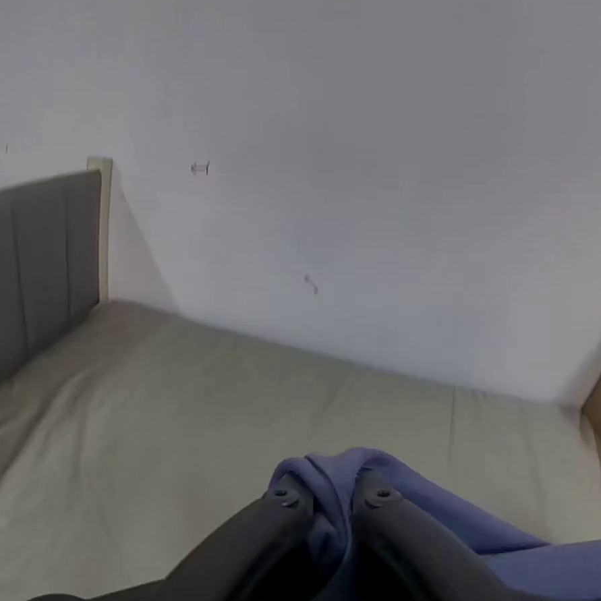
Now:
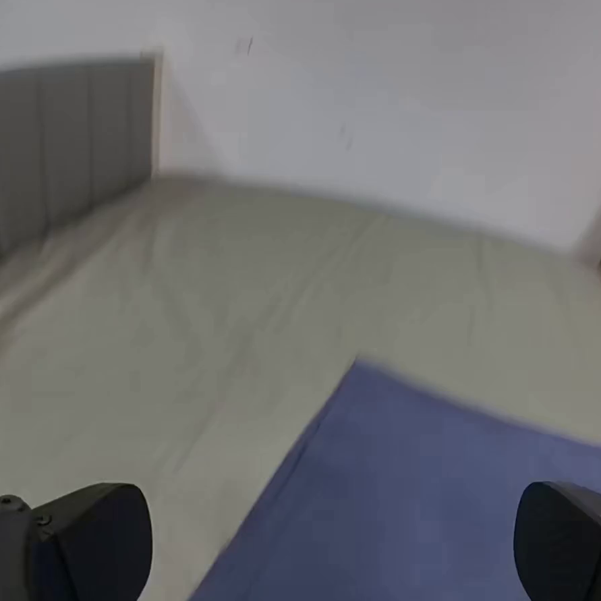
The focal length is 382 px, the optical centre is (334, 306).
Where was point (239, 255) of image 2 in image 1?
[176, 470]
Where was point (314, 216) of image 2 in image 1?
[268, 391]
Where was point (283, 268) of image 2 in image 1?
[223, 495]
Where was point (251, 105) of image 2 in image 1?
[208, 236]
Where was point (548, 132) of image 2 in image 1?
[541, 281]
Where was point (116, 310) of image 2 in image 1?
[44, 554]
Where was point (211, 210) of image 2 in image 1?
[153, 380]
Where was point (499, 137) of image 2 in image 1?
[486, 288]
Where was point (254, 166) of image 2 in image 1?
[210, 303]
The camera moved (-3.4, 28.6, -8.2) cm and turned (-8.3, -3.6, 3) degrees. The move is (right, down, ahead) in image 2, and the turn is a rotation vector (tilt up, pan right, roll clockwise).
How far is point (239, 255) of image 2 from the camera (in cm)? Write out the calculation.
Same point in image 1: (176, 470)
Lens distortion: too large to triangulate
Depth by eye ≈ 67.6 cm
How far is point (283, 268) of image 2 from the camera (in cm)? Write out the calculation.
Same point in image 1: (223, 495)
Lens distortion: too large to triangulate
Depth by eye ≈ 65.8 cm
